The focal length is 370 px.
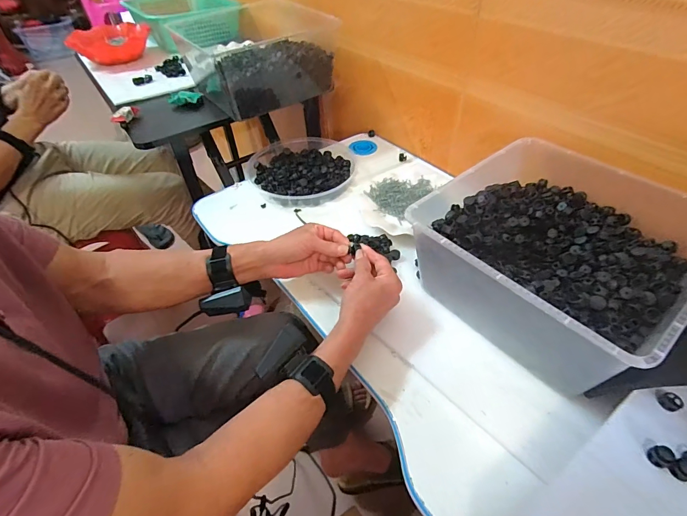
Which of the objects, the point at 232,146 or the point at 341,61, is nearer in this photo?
the point at 341,61

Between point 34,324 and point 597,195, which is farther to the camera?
point 597,195

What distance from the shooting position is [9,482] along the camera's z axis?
22.8cm

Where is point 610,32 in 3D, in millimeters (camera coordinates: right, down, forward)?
(334, -282, 468)

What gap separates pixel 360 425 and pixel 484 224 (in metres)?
0.523

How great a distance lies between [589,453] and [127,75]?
4.177 feet

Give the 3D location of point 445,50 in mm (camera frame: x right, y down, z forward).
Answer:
(186, -379, 683)

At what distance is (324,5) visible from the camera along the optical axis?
87.3 centimetres

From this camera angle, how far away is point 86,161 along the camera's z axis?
1.125 metres

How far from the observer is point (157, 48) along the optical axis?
4.003ft

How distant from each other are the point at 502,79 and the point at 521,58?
0.046 metres

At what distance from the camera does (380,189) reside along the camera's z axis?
2.377 ft

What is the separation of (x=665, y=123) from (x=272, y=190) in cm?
63.5

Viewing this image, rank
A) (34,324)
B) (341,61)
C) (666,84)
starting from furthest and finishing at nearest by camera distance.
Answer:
1. (341,61)
2. (666,84)
3. (34,324)

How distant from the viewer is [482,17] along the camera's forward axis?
59.6 cm

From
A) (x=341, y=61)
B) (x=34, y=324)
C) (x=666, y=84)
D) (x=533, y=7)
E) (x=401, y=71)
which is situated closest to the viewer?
(x=34, y=324)

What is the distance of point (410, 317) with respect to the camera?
54.4cm

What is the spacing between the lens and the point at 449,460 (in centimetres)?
41.7

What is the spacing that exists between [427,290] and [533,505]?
0.288 meters

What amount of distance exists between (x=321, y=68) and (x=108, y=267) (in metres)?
0.612

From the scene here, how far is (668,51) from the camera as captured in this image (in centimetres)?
44.0

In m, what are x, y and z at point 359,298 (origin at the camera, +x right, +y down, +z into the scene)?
(0.020, 0.053, 0.485)

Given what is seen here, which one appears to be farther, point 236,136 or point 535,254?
point 236,136
